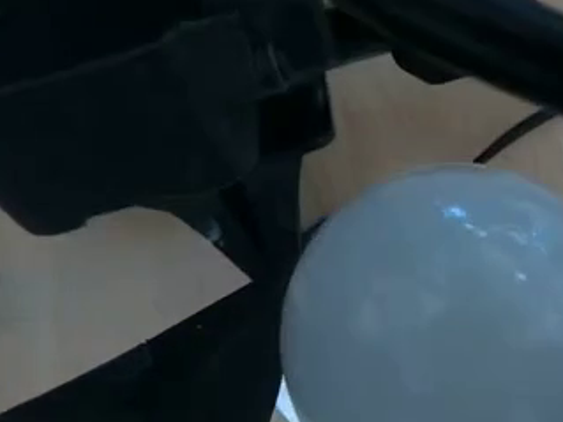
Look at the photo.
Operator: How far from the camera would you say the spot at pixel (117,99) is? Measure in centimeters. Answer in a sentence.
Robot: The spot at pixel (117,99) sits about 9.9 cm away.
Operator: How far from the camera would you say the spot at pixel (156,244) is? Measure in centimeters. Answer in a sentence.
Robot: The spot at pixel (156,244) sits about 24.9 cm away.
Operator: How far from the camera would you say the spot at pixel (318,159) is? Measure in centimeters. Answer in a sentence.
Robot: The spot at pixel (318,159) sits about 23.9 cm away.
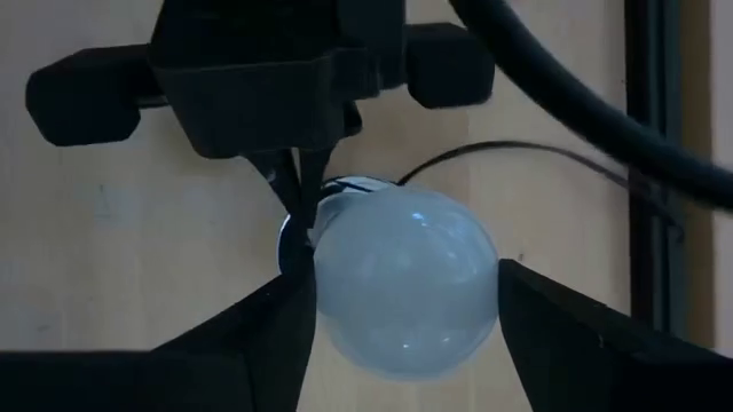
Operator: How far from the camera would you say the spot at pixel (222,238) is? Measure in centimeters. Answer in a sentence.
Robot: The spot at pixel (222,238) sits about 23.6 cm away.
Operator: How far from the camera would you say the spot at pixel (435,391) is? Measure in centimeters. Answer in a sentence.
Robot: The spot at pixel (435,391) sits about 26.0 cm away.
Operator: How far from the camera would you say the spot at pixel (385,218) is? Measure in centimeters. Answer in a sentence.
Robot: The spot at pixel (385,218) sits about 11.4 cm away.
